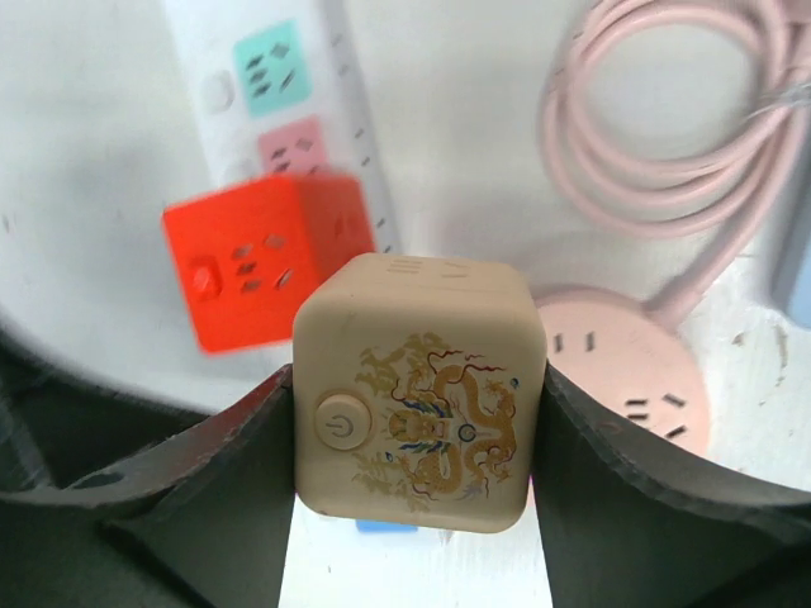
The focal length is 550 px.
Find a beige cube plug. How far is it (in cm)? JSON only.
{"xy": [418, 329], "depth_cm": 11.8}
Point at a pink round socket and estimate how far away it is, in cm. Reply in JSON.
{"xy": [620, 357], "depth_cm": 22.2}
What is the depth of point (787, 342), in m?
0.228
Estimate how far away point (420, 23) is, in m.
0.249
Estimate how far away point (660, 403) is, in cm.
22.0
